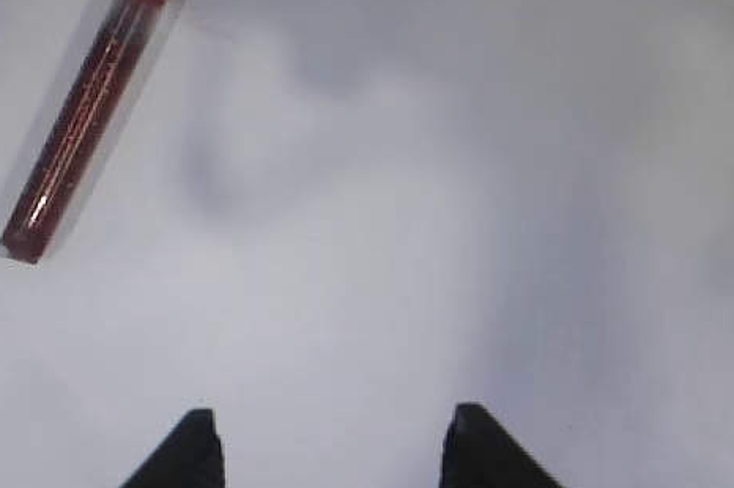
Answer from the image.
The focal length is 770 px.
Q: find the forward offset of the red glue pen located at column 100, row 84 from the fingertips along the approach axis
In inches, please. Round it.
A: 6 inches
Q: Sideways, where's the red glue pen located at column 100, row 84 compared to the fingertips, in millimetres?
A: Left by 69 millimetres
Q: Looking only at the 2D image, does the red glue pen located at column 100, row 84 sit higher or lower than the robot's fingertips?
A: Higher
